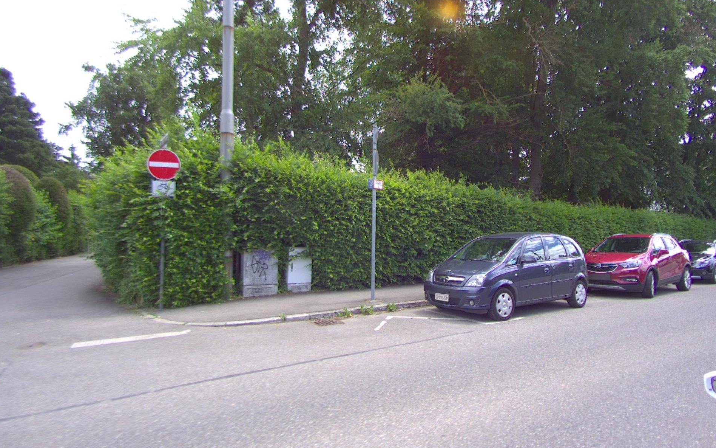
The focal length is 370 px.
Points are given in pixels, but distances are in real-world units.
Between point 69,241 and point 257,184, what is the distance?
16.4 metres

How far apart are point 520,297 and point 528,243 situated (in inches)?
55.8

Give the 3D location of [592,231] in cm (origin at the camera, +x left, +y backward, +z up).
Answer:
(-989, -1556, -31)

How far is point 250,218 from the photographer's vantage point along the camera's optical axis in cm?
827

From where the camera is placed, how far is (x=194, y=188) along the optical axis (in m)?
7.84

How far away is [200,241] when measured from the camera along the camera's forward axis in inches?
306

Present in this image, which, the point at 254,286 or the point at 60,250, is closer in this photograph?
the point at 254,286

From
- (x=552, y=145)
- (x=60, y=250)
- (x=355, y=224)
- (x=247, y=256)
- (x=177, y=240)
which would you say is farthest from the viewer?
(x=552, y=145)

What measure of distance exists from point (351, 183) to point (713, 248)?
13.3 metres

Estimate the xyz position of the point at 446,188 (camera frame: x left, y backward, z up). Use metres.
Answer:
(-2.69, -11.31, 1.03)

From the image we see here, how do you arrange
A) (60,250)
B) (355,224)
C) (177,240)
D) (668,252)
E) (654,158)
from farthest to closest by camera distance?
(654,158)
(60,250)
(668,252)
(355,224)
(177,240)

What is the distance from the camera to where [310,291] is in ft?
28.8

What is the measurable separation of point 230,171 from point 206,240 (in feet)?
5.03

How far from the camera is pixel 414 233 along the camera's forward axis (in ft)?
33.9

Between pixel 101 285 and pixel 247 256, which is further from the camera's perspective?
pixel 101 285

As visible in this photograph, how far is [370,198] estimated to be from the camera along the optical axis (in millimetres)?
8127

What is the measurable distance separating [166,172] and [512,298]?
23.6 feet

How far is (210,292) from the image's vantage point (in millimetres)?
7874

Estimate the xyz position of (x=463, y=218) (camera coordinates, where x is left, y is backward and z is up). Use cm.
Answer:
(-328, -1157, 17)

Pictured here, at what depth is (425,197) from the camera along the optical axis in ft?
35.3

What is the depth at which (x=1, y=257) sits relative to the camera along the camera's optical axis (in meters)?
13.3

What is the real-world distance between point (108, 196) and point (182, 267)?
2.31 meters

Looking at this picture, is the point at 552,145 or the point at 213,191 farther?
the point at 552,145
